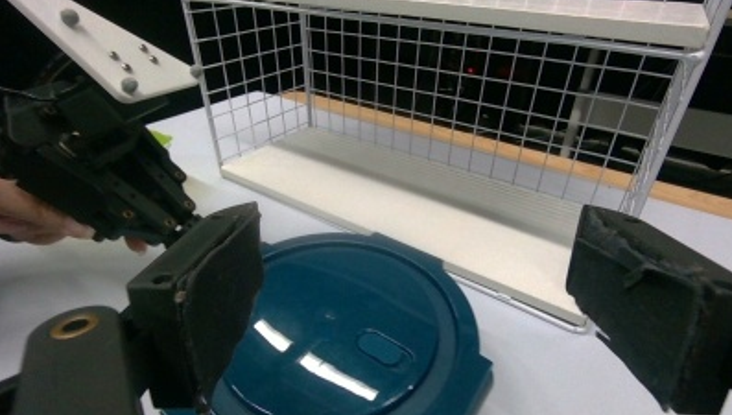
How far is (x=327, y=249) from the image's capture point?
252mm

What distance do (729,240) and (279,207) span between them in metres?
0.439

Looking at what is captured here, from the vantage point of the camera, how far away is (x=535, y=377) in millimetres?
248

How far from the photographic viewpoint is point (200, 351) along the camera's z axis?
6.8 cm

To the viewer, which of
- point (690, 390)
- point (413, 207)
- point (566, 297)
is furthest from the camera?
point (413, 207)

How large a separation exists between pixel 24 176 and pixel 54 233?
0.060 meters

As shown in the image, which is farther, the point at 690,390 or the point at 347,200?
the point at 347,200

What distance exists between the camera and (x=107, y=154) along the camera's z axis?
0.212m

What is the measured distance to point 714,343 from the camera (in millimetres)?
59

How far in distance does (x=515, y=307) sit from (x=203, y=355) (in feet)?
0.894

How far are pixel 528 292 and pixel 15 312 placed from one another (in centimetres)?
37.1

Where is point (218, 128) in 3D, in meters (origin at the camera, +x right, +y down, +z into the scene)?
(-0.215, -0.116, 0.590)

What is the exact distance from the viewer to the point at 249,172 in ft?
1.472

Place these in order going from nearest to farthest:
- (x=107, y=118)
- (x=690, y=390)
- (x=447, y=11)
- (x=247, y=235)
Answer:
(x=690, y=390)
(x=247, y=235)
(x=107, y=118)
(x=447, y=11)

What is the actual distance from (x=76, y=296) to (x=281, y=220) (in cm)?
17.1

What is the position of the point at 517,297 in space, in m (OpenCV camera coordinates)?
(0.113, 0.068, 0.296)

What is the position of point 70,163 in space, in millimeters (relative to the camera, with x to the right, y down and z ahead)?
(-146, -22, 200)

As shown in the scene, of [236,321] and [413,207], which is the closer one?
[236,321]

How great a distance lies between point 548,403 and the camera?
0.764 ft

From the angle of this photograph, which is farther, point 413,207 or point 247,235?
point 413,207

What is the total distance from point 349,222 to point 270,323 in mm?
174

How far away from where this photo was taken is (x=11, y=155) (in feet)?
0.639

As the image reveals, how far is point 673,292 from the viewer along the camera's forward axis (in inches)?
2.45
